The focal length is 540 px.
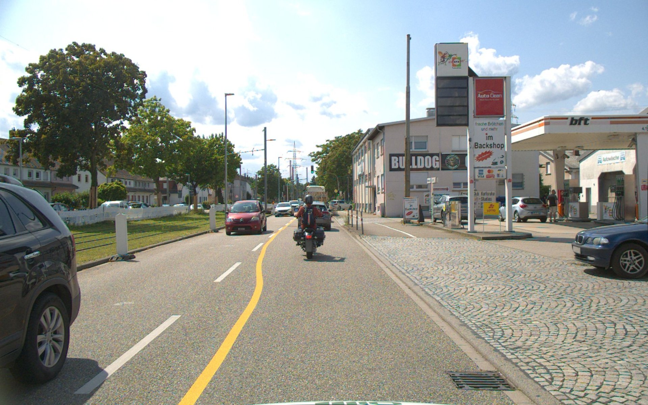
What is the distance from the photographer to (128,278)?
11235mm

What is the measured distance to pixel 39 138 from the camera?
36.2m

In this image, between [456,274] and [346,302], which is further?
[456,274]

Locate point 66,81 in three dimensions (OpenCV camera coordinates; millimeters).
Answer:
(-16711, -7122, 34629)

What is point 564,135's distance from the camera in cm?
2669

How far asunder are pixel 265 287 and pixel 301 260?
4074mm

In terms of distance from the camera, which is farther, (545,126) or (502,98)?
(545,126)

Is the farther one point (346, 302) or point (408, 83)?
point (408, 83)

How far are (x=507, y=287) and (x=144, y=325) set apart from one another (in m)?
5.82

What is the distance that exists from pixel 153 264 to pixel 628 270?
412 inches

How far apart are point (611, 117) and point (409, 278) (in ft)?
62.1

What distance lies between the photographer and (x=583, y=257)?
35.5 ft

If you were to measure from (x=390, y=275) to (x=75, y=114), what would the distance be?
31.1 meters

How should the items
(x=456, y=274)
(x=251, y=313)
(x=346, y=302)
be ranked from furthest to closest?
(x=456, y=274) → (x=346, y=302) → (x=251, y=313)

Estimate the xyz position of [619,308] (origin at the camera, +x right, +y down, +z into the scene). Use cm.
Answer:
(383, 138, 720)

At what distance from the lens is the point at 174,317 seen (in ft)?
23.6

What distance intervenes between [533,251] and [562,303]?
7.60 m

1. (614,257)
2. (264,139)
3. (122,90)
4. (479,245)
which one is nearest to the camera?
(614,257)

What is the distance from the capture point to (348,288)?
9.79 metres

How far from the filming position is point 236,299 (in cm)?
857

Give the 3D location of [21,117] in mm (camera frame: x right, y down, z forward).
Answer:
(-20982, -5310, 37189)

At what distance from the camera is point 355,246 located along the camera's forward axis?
1828cm

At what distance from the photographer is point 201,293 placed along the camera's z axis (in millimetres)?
9110
